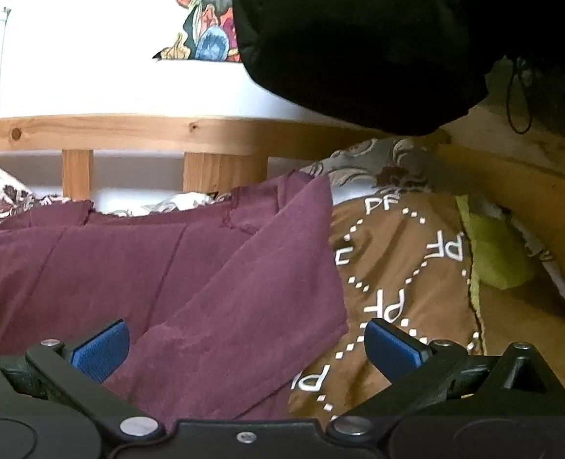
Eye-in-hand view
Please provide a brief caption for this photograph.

Gripper facing fabrics and a wooden rail

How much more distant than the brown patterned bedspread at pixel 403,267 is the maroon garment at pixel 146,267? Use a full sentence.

From the viewpoint, the maroon garment at pixel 146,267 is farther than the brown patterned bedspread at pixel 403,267 by approximately 39 millimeters.

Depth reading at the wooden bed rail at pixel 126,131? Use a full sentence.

The wooden bed rail at pixel 126,131 lies at roughly 462 millimeters from the camera.

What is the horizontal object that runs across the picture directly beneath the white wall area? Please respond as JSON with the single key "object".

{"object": "wooden rail"}

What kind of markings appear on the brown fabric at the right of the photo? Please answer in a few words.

White letters and dashed lines

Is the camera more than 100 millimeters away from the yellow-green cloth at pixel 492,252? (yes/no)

Yes.

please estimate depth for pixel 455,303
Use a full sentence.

From the viewpoint of this photo, pixel 455,303 is 231 millimeters away.

